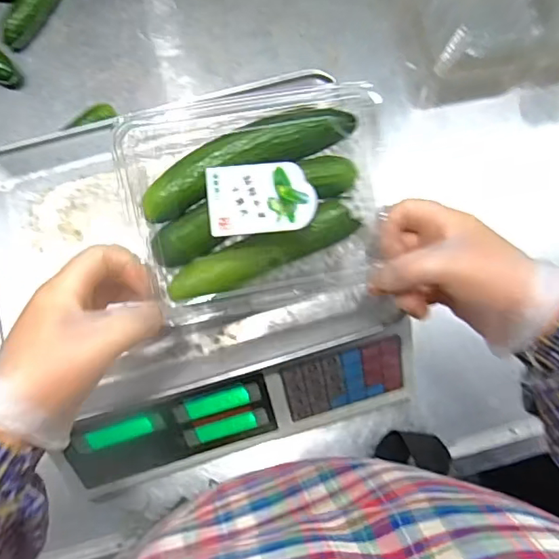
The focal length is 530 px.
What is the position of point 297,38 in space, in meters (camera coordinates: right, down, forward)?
(0.021, -0.278, 0.616)

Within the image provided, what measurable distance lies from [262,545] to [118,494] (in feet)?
0.983

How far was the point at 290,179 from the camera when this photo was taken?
328mm

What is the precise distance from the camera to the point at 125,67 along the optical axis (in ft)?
2.017

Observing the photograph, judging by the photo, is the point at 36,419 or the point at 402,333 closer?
the point at 36,419

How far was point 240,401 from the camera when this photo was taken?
46.5cm

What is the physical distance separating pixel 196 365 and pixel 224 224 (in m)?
0.152

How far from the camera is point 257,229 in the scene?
33.2cm

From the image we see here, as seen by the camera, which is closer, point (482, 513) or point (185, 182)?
point (482, 513)

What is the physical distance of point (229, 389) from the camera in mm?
459

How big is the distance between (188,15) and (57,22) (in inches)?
6.01

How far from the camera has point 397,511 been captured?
0.817 feet

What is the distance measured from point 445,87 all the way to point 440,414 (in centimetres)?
36.1

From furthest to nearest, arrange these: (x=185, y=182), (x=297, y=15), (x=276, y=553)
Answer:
(x=297, y=15) > (x=185, y=182) > (x=276, y=553)

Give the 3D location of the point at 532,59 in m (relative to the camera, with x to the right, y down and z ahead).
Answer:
(0.287, -0.249, 0.602)

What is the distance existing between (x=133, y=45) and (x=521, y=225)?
0.823 metres

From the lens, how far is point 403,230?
1.204 ft

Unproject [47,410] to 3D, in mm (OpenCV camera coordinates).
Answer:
(-125, 71, 289)

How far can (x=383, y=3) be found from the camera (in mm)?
640

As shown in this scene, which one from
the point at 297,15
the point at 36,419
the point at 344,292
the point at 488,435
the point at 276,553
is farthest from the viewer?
the point at 297,15

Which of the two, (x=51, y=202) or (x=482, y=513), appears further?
(x=51, y=202)

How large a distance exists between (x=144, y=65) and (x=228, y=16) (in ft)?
0.374

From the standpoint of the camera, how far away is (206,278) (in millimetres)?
345
